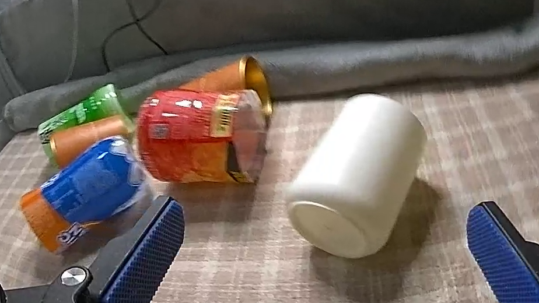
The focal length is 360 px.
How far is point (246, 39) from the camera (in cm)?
43.0
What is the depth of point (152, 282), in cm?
8.5
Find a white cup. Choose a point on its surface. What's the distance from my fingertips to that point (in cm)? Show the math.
Where the fingertips would meet: pixel (325, 202), depth ≈ 12.9 cm
White cup: pixel (356, 175), depth ≈ 20.4 cm
Forward = object depth - fingertip depth = 20.4 - 12.9 = 7.5 cm
Right of the fingertips ≈ 1.9 cm
Down from the fingertips ≈ 0.5 cm
Distance = √(forward² + right² + down²) = √(7.5² + 1.9² + 0.5²) = 7.8 cm
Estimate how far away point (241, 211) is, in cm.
28.1
